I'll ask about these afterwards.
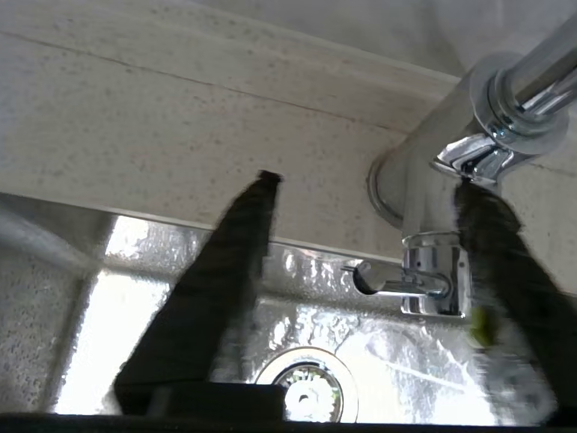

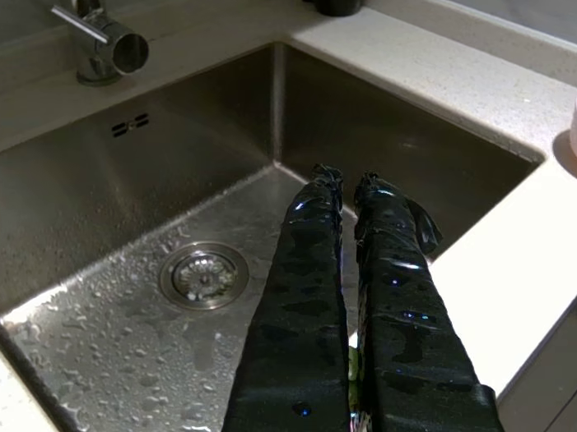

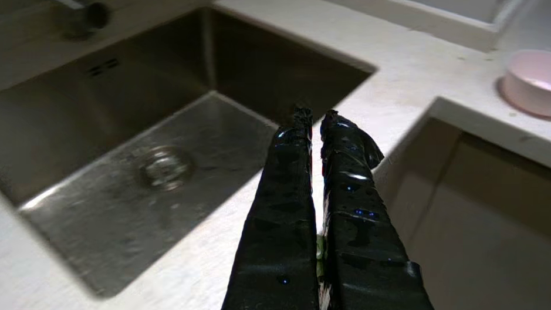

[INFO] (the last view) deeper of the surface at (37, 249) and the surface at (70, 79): The surface at (70, 79).
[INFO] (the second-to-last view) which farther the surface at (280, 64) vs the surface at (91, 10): The surface at (280, 64).
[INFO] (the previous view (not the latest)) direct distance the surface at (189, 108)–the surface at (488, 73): 38.0 centimetres.
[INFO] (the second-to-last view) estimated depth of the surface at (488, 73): 67.5 centimetres.
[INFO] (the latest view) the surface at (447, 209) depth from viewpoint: 68.5 centimetres.
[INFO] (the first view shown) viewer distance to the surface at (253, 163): 22.7 centimetres.
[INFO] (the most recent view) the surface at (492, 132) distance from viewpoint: 53.7 centimetres.
